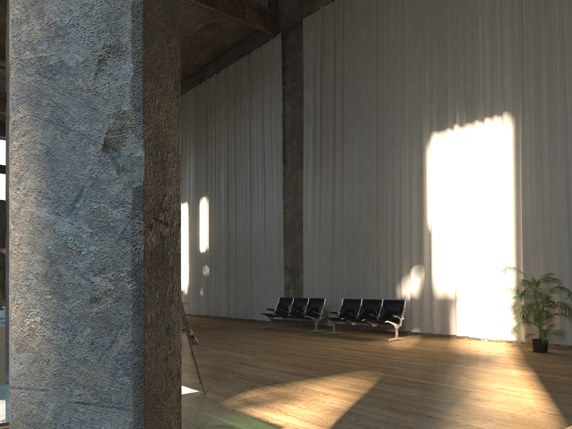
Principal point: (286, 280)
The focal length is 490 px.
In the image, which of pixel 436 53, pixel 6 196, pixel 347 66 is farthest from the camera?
pixel 347 66

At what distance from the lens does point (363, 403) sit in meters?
4.71

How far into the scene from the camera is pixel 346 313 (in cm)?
1141

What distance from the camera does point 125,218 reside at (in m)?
1.11

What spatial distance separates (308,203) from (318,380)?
8.52 m

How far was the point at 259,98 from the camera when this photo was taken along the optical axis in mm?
15427

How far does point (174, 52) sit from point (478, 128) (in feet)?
32.0

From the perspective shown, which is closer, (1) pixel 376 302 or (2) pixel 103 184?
(2) pixel 103 184

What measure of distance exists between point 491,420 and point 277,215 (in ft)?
37.0

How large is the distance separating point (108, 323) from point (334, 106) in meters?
12.8

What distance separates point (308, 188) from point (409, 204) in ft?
11.3

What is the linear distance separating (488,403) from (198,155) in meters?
15.7

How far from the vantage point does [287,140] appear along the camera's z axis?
14.6m

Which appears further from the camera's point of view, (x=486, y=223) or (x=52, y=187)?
(x=486, y=223)

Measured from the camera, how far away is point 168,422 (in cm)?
129

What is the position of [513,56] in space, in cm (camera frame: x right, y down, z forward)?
(432, -427, 933)

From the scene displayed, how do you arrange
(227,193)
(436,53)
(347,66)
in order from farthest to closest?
(227,193)
(347,66)
(436,53)

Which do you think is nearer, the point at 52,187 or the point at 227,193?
the point at 52,187

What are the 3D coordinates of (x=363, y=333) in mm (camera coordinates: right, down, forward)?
(1845, 1247, 11704)

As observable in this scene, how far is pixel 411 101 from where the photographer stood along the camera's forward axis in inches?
434

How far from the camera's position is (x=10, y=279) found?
114 cm

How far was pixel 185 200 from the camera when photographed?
19.0 metres

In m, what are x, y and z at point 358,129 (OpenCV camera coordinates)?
(1.82, -3.76, 12.24)
